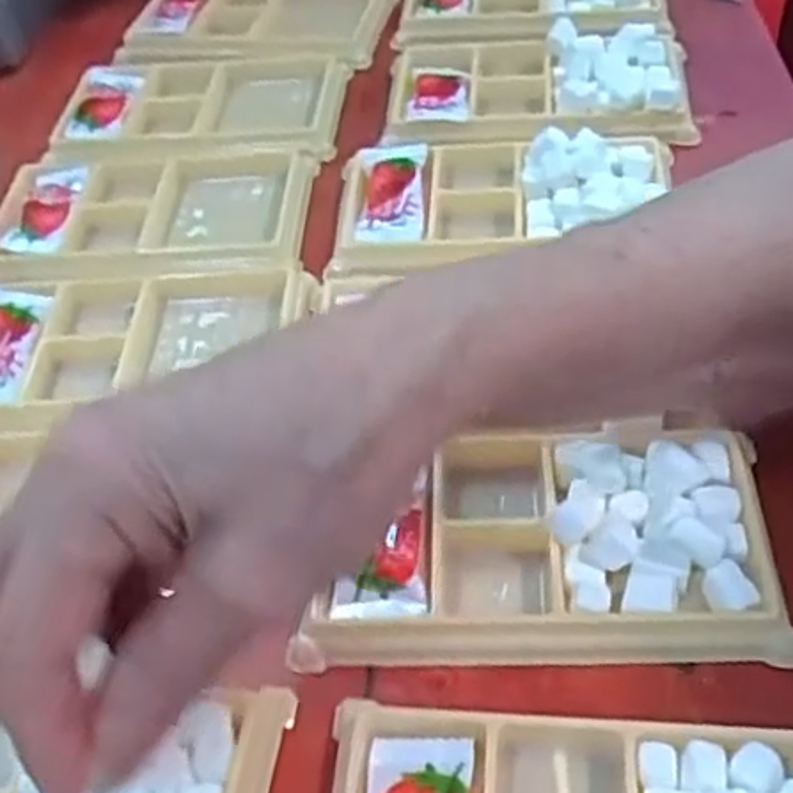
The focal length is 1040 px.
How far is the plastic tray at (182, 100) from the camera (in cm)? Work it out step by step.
Edges: (71, 96), (342, 108)
Real size ≈ 13.0 cm
Size in pixels = sqrt((342 - 71)^2 + (108 - 96)^2) = 271 px
Distance = focal length * real size / size in pixels = 1040 * 13.0 / 271 = 49.9 cm
